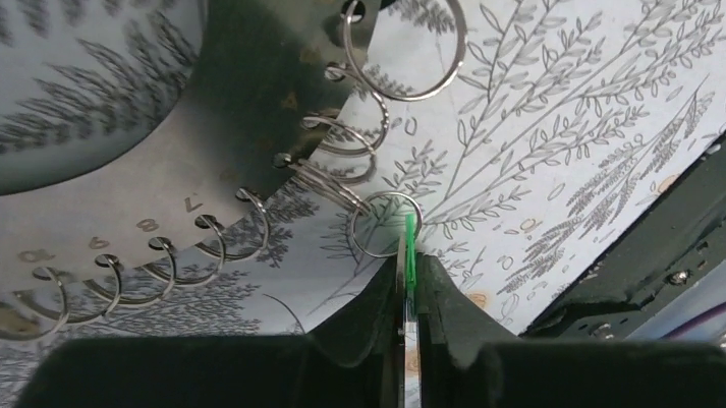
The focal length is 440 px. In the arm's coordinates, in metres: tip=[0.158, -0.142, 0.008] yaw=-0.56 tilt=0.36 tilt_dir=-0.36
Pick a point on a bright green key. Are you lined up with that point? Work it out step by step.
Bright green key: pixel (409, 236)
Where the gripper would land: (413, 263)
Offset right in the picture ≈ -0.002 m
Offset up in the picture ≈ 0.019 m
Picture right, in the arm's axes = (cos(yaw), sin(yaw)) = (cos(-0.56), sin(-0.56)) = (0.847, -0.531)
Picture up, in the arm's axes = (-sin(yaw), cos(yaw)) = (0.531, 0.847)
Move = offset right * picture right + offset up * picture up = -0.002 * (0.847, -0.531) + 0.019 * (0.531, 0.847) = (0.008, 0.017) m
Target = tip + move = (0.158, -0.142) + (0.008, 0.017) = (0.166, -0.125) m
Length of the move = sqrt(0.008^2 + 0.017^2) = 0.019 m
Lined up (within 0.02 m)? 0.019 < 0.02, so yes
